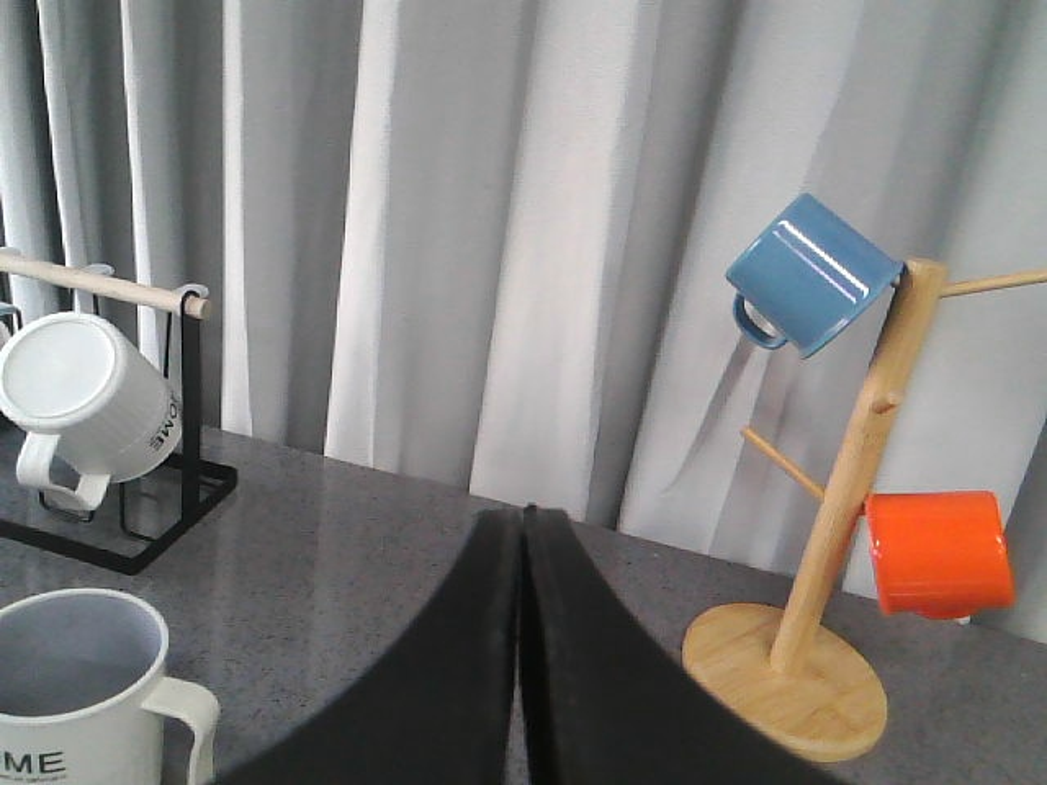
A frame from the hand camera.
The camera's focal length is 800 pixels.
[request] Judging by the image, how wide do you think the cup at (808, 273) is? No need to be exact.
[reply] Approximately 6 cm
